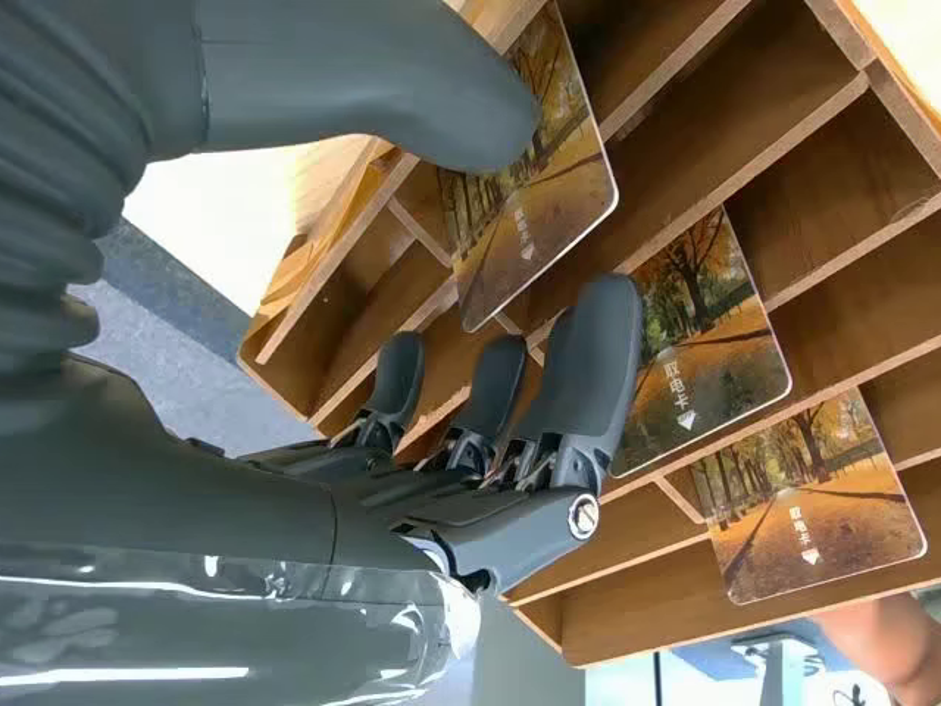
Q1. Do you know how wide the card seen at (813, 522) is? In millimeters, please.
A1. 52

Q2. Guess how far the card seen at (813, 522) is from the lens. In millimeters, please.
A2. 165

